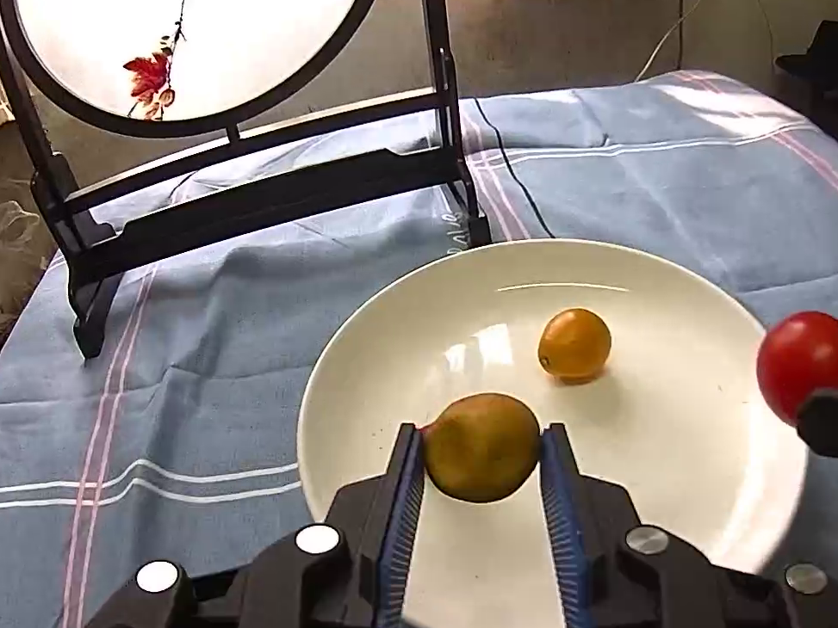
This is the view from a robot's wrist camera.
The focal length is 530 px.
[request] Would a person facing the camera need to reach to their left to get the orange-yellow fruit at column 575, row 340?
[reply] Yes.
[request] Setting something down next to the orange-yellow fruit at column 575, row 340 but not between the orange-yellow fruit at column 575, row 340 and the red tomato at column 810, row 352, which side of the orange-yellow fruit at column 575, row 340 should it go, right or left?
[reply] Left.
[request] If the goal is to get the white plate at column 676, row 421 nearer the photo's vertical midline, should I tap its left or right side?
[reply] Right.
